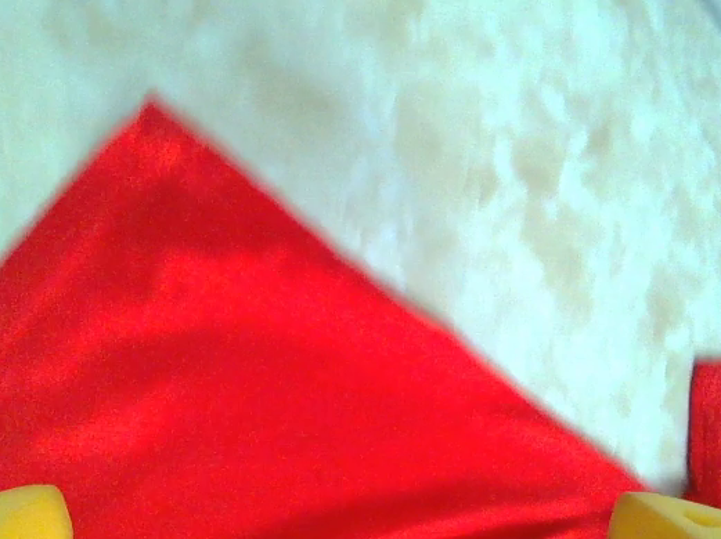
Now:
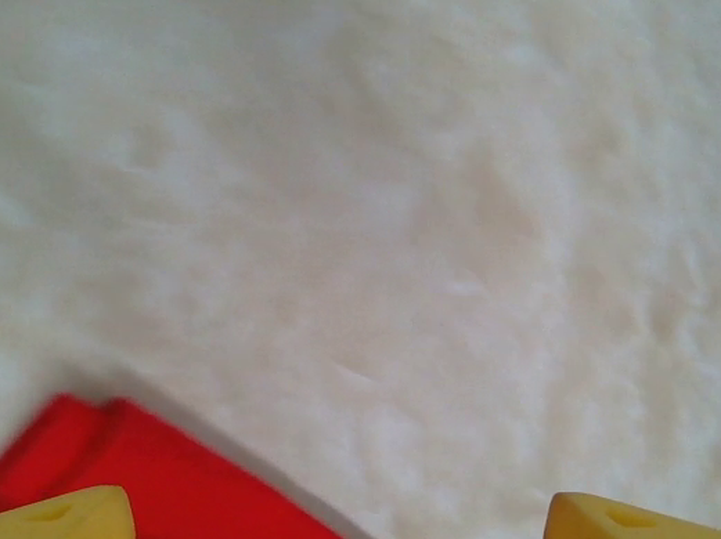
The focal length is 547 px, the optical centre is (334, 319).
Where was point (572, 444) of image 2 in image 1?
[454, 314]
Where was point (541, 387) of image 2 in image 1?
[396, 262]
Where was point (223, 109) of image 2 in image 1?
out of view
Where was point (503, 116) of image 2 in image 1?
[266, 4]
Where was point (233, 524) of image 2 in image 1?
[51, 440]
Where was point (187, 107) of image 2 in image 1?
out of view
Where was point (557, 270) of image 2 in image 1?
[380, 142]
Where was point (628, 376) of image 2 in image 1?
[508, 236]
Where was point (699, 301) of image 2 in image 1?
[580, 146]
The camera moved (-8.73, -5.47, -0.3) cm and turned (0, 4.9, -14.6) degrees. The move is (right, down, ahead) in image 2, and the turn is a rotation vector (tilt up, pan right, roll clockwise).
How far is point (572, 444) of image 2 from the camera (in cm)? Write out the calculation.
Match in image 1: (454, 314)
Lens distortion: small
With the camera's turn undone = (454, 314) rotated by (0, -4.9, 14.6) degrees = (404, 338)
Disparity in x = 404 − 572 = -168 px
Pixels from centre = 404 − 334 = 70 px
Depth = (focal length × move right − pixels from centre × move ahead) ÷ disparity = (547 × (-8.73) − 70 × (-0.3)) ÷ (-168) = (-4775.31 − (-21)) ÷ (-168) = -4754.31 ÷ (-168) = 28.3 cm
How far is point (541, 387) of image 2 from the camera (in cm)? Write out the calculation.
Match in image 1: (396, 262)
Lens distortion: small
With the camera's turn undone = (396, 262) rotated by (0, -4.9, 14.6) degrees = (362, 274)
Disparity in x = 362 − 541 = -179 px
Pixels from centre = 362 − 334 = 28 px
Depth = (focal length × move right − pixels from centre × move ahead) ÷ disparity = (547 × (-8.73) − 28 × (-0.3)) ÷ (-179) = (-4775.31 − (-8.4)) ÷ (-179) = -4766.91 ÷ (-179) = 26.6 cm
